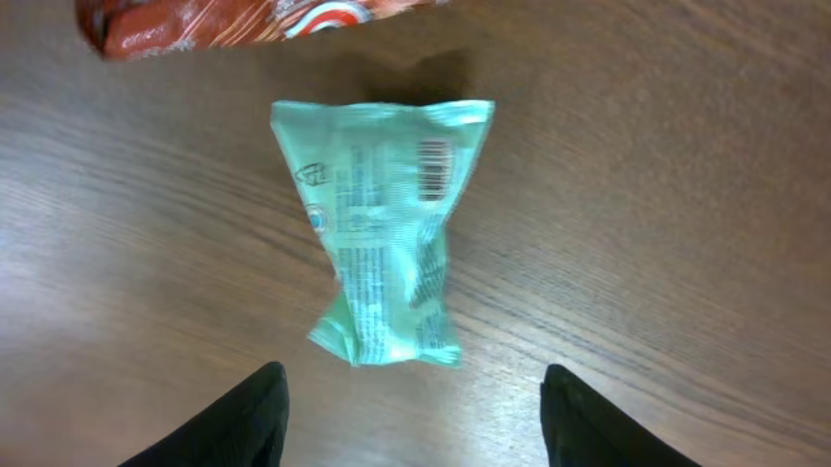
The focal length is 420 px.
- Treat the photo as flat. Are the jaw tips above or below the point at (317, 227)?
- below
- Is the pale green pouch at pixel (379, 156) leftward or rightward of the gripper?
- left
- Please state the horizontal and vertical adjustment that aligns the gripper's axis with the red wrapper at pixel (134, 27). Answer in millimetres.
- 103 mm left and 76 mm up
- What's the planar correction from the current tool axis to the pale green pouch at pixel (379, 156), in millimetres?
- 12 mm left and 32 mm up
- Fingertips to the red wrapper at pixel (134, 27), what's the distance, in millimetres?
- 161 mm
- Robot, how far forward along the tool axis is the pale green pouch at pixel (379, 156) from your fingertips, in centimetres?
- 7.9 cm
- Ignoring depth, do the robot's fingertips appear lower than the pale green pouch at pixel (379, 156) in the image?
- yes
